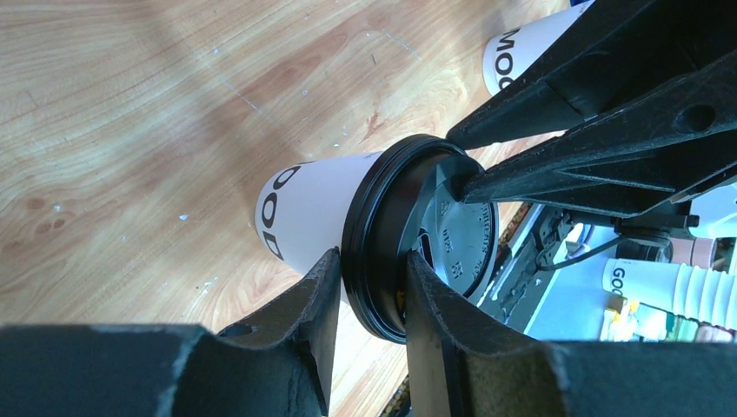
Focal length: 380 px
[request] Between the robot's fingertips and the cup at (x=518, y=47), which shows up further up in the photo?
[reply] The cup at (x=518, y=47)
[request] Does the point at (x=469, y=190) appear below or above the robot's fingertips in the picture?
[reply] Above
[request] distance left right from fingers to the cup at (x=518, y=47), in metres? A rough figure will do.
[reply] Right: 0.13 m
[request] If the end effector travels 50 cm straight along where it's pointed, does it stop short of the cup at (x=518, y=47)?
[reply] No
